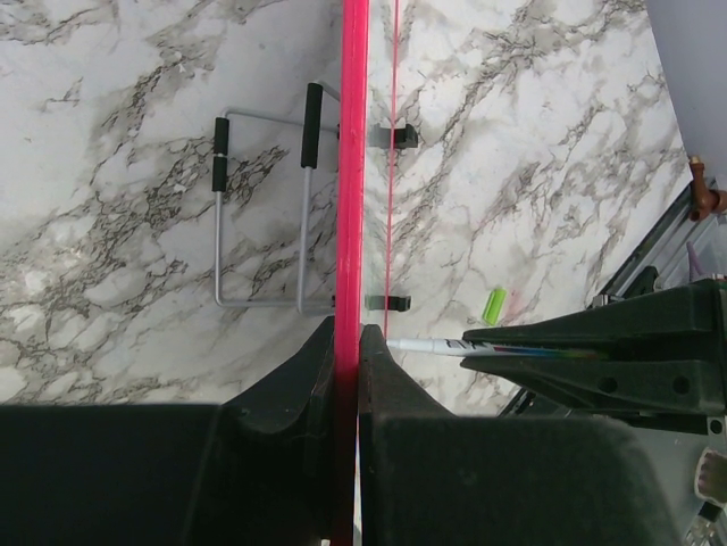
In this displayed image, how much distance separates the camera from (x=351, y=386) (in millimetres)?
89

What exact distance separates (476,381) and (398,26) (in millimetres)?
373

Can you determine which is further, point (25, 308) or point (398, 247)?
point (398, 247)

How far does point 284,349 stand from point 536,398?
345 millimetres

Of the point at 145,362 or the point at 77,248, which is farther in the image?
the point at 145,362

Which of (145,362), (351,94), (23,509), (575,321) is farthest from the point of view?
(145,362)

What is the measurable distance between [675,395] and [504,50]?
411 millimetres

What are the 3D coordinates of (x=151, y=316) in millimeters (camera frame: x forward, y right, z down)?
(330, -160, 29)

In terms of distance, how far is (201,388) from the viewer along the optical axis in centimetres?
35.2

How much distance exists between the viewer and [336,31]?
1.244 ft

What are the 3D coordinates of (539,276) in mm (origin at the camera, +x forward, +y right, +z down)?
(536, 209, -2)

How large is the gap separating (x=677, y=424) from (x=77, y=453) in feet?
0.874

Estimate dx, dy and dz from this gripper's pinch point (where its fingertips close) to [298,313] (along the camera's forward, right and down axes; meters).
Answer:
(0.238, -0.053, 0.012)

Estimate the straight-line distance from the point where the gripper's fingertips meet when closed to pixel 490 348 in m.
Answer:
0.141

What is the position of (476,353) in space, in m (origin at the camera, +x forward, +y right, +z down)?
(0.264, 0.065, 0.044)

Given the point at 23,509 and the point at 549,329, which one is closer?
the point at 23,509

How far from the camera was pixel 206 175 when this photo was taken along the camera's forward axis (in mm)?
340

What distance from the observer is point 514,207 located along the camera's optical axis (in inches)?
19.89

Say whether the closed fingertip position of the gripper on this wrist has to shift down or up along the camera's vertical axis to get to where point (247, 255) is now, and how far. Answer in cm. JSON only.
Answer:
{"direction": "up", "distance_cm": 3.7}

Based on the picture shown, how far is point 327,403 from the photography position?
0.085 metres

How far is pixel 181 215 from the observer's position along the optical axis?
1.095 feet

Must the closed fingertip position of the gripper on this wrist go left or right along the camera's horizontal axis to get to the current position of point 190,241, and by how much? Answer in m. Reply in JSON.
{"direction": "left", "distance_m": 0.128}

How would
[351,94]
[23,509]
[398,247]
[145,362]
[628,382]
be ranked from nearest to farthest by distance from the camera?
[23,509] → [351,94] → [628,382] → [145,362] → [398,247]

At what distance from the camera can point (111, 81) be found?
303 millimetres

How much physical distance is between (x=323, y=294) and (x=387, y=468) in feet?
1.205

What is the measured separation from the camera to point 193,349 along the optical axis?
34.7 centimetres

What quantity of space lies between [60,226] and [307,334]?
20.0 centimetres
